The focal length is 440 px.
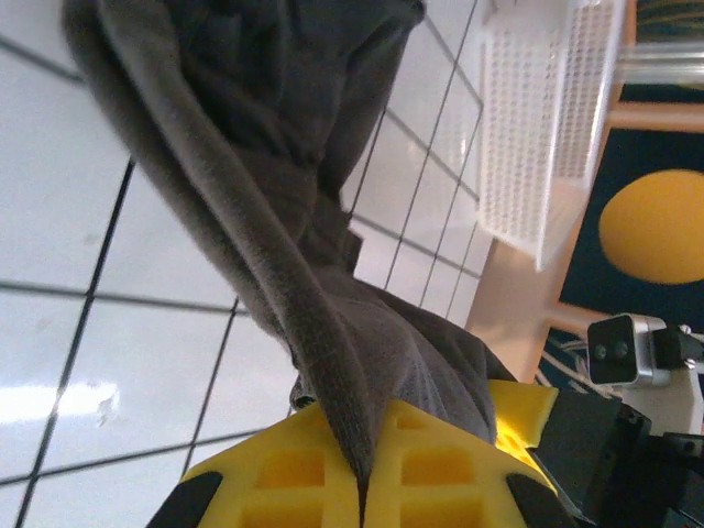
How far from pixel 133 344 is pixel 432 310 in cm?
41.3

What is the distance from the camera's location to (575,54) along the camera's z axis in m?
0.609

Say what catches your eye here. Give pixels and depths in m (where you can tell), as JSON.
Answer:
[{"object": "basket", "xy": [539, 121], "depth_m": 0.487}, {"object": "cloth", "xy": [297, 219]}]

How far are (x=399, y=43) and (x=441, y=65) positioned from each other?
4.37 inches

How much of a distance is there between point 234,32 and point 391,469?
0.239 metres

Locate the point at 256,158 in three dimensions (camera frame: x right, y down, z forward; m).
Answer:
(-0.056, -0.064, 0.260)

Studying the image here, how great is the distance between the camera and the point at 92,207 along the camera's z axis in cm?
21.7

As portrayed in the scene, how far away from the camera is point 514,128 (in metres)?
0.517

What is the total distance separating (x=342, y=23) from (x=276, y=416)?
0.313 m

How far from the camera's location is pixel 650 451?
22.3 cm

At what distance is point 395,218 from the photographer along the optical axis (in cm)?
45.3

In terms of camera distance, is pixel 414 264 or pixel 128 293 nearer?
pixel 128 293

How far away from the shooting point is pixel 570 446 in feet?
0.694

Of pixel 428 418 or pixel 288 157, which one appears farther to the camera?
pixel 288 157

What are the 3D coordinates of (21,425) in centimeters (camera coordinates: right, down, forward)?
(-16.5, 8.0, 21.6)

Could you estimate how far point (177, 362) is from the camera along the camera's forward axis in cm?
28.2

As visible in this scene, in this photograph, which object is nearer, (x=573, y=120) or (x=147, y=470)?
(x=147, y=470)

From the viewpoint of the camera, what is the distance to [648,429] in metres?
0.227
